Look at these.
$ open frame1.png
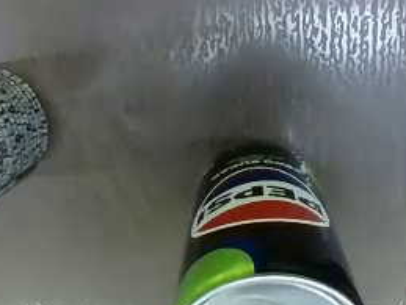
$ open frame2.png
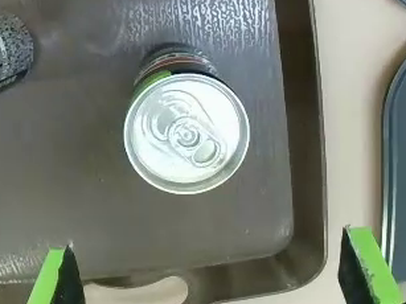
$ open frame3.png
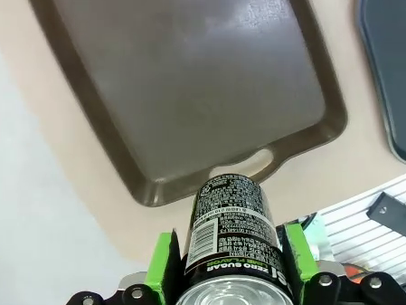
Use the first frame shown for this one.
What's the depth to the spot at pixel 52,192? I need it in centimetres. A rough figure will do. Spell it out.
twenty-four centimetres
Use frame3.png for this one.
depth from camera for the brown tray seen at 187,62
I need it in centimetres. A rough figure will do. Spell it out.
thirty-six centimetres
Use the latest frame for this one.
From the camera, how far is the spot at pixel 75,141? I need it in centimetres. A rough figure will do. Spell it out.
thirty-nine centimetres
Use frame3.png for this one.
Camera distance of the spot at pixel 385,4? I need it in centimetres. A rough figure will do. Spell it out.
thirty-four centimetres
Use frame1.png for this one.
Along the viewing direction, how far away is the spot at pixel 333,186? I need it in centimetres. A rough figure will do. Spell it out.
twenty-five centimetres
